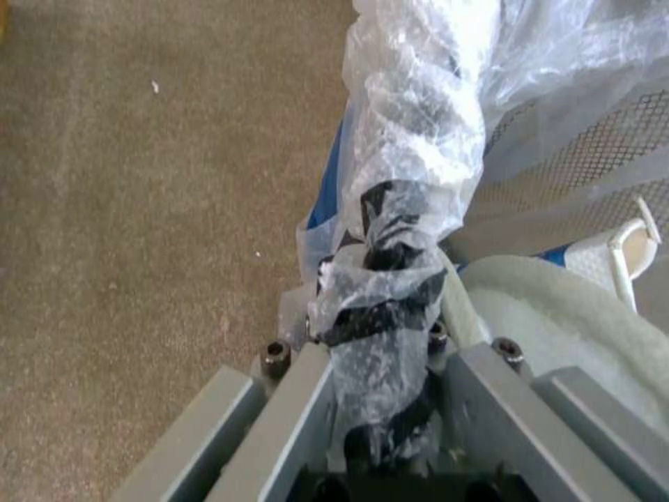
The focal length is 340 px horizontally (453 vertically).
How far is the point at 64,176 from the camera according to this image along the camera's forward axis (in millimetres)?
377

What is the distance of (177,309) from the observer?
0.354 metres

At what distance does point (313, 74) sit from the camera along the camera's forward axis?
54.9 cm

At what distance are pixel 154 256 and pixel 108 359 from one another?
0.090 meters

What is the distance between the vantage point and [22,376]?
297 mm

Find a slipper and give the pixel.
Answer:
(558, 314)

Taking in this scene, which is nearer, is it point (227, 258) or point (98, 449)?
point (98, 449)

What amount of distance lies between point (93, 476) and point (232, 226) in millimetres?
221

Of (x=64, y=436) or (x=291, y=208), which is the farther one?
(x=291, y=208)

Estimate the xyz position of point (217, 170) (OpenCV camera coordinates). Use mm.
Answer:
(-147, -78, 431)

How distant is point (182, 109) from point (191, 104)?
13 mm

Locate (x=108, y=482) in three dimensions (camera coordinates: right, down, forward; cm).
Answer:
(-19.0, 14.7, 28.5)

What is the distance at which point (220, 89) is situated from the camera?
0.486 metres

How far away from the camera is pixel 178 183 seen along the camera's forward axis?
41.0cm

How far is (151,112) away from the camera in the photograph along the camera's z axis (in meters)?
0.440

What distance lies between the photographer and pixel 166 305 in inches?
13.90

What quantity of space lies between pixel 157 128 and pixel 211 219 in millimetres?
124

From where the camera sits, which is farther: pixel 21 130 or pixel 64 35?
pixel 64 35
